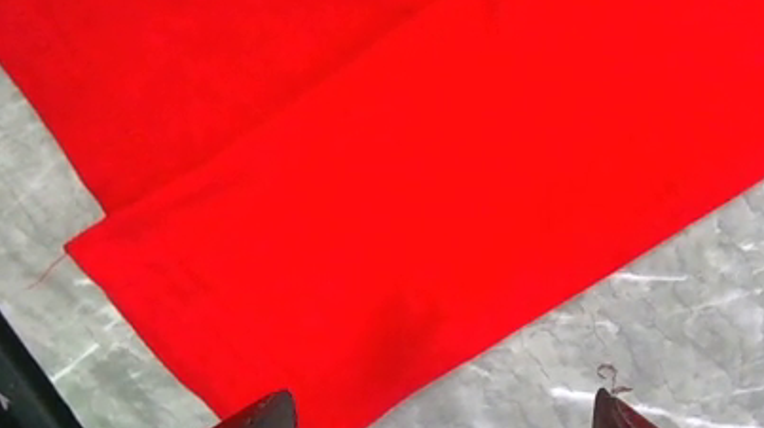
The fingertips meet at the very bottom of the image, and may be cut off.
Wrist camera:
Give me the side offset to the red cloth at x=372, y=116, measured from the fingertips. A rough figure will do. left 0.02m
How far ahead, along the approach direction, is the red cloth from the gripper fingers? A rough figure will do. around 0.10m
